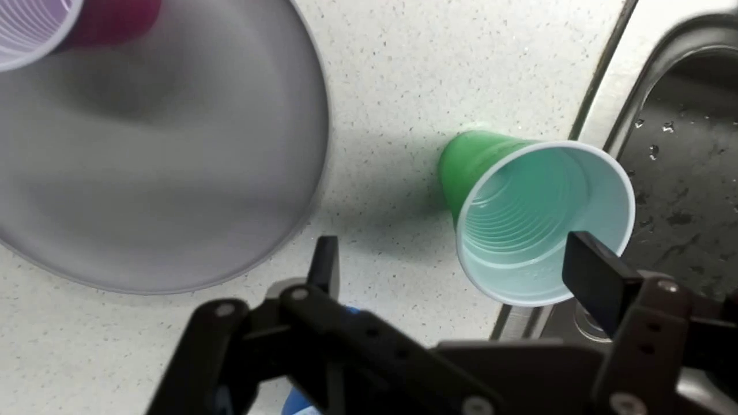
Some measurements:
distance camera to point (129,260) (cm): 31.9
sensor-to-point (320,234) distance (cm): 33.1
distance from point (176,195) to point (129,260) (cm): 6.6
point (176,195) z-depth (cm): 30.7
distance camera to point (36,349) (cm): 34.6
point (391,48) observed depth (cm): 28.8
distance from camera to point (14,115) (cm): 27.9
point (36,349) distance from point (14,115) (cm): 19.4
